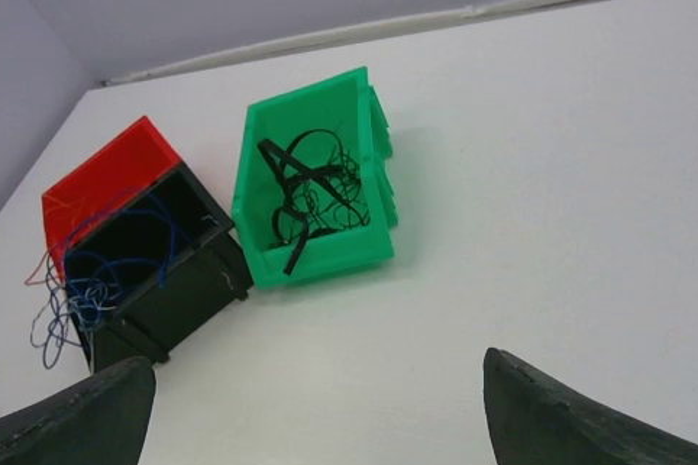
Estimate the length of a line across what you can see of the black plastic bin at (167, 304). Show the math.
Actual size ≈ 13.2 cm
Edges: (104, 223), (191, 333)
Size in the image = √((191 - 104)² + (333 - 223)²) = 140 px
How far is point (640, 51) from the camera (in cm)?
49.9
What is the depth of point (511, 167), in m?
0.483
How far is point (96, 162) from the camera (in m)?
0.607
